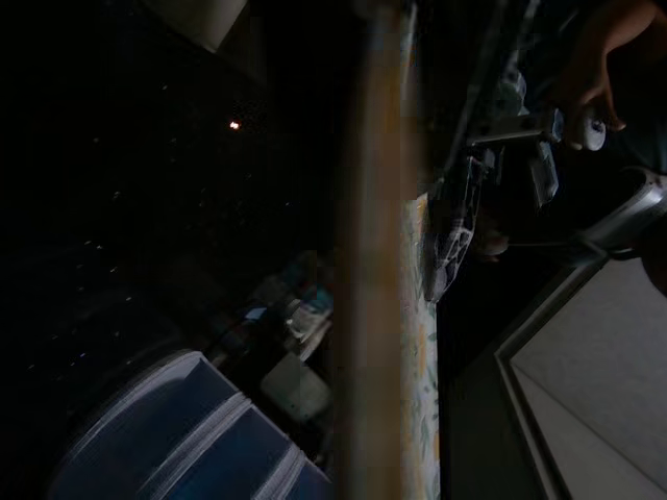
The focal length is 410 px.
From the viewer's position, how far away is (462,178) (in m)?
0.204

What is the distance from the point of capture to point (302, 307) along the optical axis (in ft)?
3.002

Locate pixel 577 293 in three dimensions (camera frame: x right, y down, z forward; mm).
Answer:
(679, 101, 1132)

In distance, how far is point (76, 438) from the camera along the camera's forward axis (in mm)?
418

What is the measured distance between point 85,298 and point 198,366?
0.317 m

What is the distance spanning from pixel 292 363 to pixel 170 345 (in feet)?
1.062

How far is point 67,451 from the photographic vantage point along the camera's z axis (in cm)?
41.7

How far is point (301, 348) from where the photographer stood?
918 millimetres

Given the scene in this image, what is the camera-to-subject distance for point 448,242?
0.202 meters

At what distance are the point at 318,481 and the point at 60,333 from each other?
1.144 feet

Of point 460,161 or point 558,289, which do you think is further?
point 558,289

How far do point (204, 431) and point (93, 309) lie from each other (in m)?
0.230

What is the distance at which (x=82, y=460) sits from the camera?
42.1 centimetres

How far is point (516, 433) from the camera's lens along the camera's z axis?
929 mm

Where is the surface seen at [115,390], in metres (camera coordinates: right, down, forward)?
(-0.235, 0.144, 0.439)

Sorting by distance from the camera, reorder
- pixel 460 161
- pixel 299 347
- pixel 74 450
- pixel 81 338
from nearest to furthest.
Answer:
pixel 460 161, pixel 81 338, pixel 74 450, pixel 299 347

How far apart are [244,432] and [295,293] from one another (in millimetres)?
409

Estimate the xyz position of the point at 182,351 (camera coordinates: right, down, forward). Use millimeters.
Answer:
(-195, 123, 531)

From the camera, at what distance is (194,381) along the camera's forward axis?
0.555m

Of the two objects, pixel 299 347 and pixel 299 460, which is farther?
pixel 299 347

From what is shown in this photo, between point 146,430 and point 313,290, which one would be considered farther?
point 313,290

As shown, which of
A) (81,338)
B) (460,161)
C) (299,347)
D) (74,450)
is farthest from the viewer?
(299,347)

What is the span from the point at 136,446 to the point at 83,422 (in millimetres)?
59
